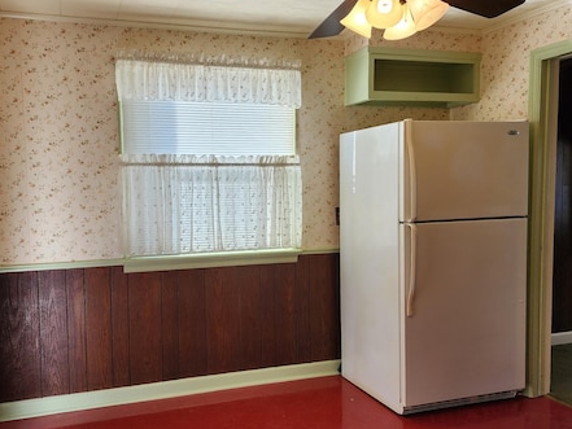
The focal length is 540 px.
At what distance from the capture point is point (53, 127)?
10.1ft

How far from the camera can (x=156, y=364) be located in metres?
3.37

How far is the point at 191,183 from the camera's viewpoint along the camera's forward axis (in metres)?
3.38

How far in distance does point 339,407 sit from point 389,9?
237 centimetres

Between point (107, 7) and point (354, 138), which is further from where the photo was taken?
point (354, 138)

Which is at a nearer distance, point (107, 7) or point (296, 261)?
point (107, 7)

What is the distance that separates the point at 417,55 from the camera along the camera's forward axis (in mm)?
3627

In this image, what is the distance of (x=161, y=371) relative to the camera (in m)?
3.38

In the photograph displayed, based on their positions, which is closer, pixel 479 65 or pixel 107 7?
pixel 107 7

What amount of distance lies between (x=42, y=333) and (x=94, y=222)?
731 millimetres

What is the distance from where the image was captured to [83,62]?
315 centimetres

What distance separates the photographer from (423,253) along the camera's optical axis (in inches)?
122

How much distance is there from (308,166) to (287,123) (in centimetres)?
32

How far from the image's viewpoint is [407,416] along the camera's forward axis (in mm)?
3162

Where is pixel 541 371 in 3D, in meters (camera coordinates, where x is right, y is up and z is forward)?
(1.61, -1.00, 3.53)

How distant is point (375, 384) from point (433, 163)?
1393mm

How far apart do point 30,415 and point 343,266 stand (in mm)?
2179

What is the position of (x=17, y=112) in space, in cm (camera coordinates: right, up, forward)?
(-154, 59, 301)

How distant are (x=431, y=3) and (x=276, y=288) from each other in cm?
224

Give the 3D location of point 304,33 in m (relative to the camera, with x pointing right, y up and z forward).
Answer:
(0.11, 1.19, 3.63)

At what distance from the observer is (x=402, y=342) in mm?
3117
